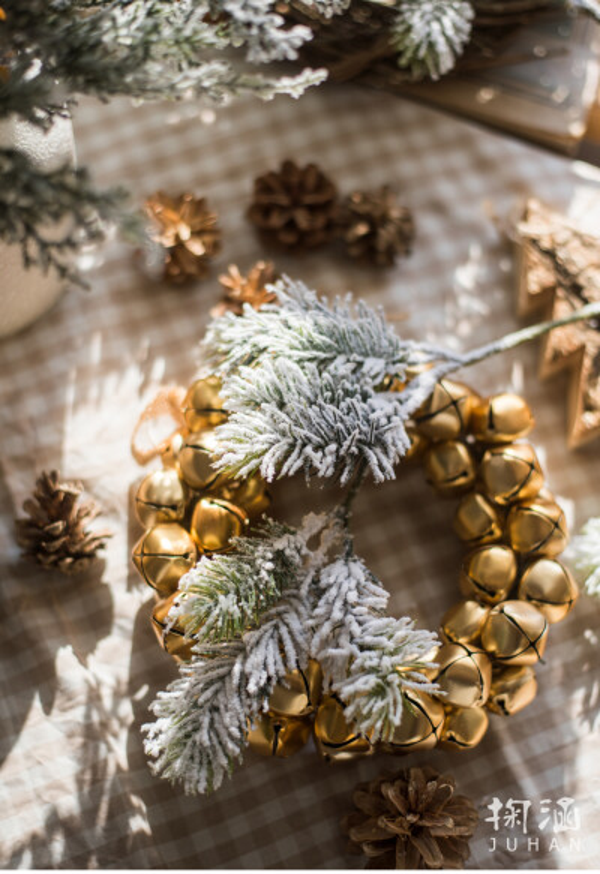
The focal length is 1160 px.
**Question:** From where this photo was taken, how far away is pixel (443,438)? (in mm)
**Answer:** 549

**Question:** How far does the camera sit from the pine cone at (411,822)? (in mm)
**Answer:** 506

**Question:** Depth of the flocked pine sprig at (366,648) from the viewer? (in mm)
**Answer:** 469

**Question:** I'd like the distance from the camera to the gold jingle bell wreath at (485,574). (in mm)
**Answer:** 533

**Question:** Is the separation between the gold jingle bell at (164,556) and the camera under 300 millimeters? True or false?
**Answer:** false

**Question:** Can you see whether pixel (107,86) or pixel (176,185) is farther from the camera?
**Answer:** pixel (176,185)

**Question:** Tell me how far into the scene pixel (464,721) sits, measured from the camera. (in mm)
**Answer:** 520

